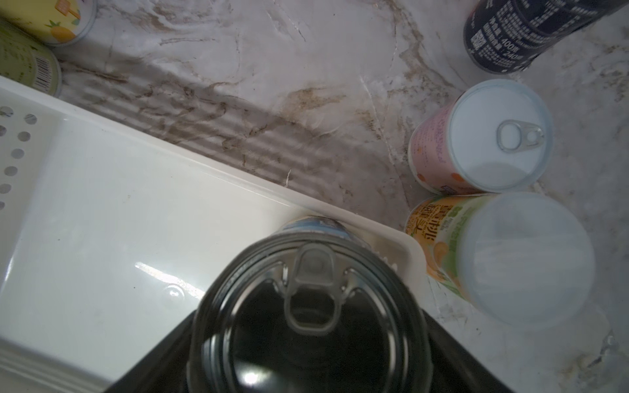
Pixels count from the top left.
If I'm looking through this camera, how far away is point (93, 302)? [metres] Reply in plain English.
The depth of point (93, 302) is 0.207 m.
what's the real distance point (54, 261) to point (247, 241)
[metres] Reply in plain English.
Point (54, 261) and point (247, 241) are 0.184 m apart.
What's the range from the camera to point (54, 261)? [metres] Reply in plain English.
From the viewpoint of this photo, point (54, 261) is 0.208 m away.
